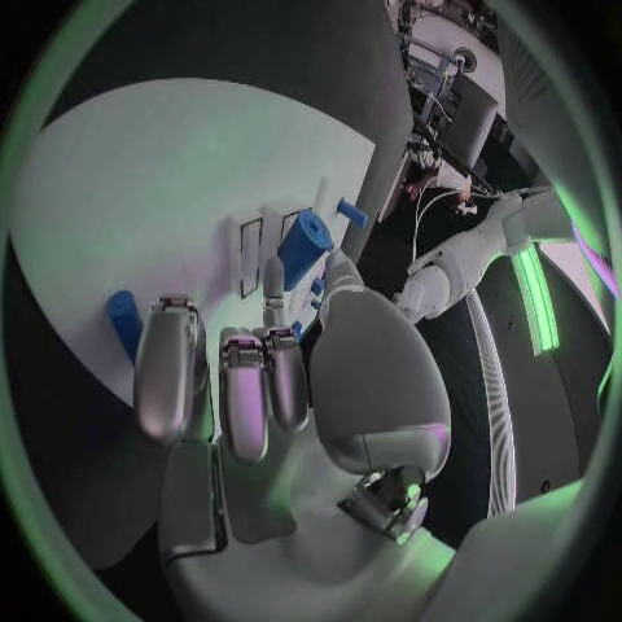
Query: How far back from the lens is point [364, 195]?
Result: 33.9 centimetres.
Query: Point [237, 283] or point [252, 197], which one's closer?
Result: Point [252, 197].
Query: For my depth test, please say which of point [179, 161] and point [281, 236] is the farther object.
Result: Point [281, 236].
